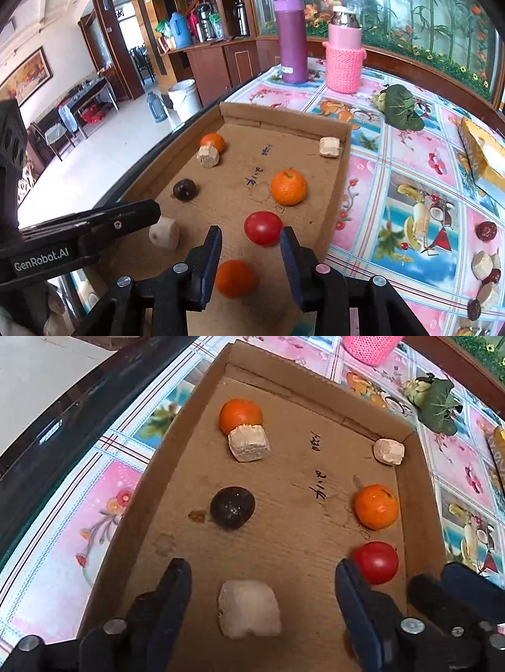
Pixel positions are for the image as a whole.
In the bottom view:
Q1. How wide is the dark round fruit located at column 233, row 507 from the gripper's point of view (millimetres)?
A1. I'd say 28 millimetres.

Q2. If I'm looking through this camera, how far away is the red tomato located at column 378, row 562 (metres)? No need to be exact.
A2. The red tomato located at column 378, row 562 sits about 0.19 metres away.

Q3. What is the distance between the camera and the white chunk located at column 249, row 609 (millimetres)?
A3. I'd say 145 millimetres.

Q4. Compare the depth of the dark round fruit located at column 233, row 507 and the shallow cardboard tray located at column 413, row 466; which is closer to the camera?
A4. That's the dark round fruit.

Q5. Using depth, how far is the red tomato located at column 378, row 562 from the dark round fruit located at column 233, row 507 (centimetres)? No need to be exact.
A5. About 10 centimetres, straight-line.

